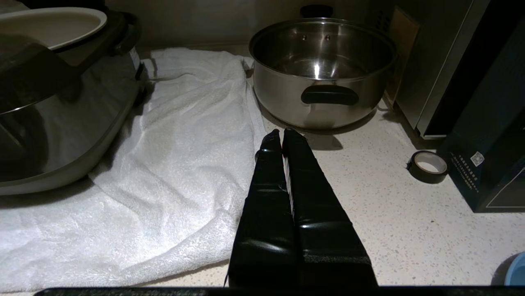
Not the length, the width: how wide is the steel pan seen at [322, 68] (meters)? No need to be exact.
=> Best guess: 0.21 m.
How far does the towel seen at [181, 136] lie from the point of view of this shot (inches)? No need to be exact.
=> 18 in or so.
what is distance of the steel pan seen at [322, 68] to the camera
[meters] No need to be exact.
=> It's 0.56 m away.
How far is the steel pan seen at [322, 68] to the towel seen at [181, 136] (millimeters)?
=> Close to 319 mm.
